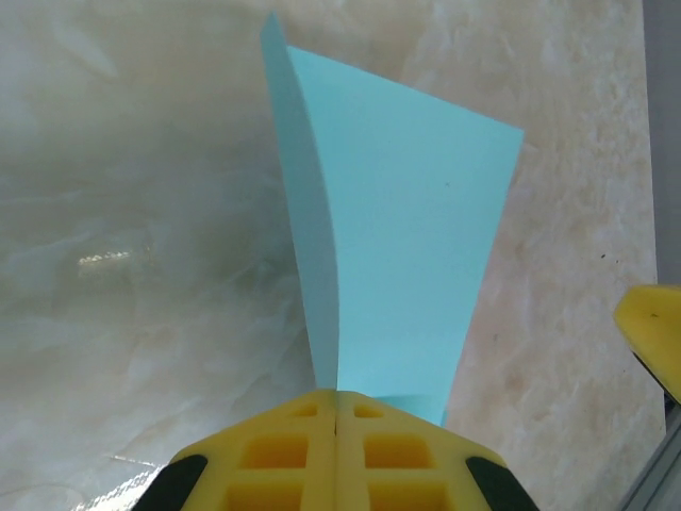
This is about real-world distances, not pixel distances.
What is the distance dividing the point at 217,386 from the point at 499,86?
225 mm

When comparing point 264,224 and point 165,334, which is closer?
point 165,334

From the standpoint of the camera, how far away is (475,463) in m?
0.062

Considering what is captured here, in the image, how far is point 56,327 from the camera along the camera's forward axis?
119 millimetres

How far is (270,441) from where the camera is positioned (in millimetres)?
71

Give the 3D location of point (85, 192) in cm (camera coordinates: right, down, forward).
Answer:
(-7.3, -2.0, 12.2)

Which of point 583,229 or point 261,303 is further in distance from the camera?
point 583,229

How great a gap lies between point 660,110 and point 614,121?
112 mm

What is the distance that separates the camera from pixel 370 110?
3.88 inches

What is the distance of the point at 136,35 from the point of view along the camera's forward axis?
129 mm

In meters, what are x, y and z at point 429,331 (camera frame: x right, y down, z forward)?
(0.026, 0.020, 0.113)

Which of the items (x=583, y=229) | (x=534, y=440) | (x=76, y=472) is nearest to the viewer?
(x=76, y=472)

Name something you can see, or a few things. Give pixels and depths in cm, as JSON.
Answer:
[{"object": "paper plane", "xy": [394, 234], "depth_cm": 10.7}]

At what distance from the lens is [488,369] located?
246 mm

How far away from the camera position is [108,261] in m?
0.126

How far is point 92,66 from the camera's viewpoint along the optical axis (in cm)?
12.2

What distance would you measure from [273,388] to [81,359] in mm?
67

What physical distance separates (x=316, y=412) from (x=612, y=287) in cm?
36.2
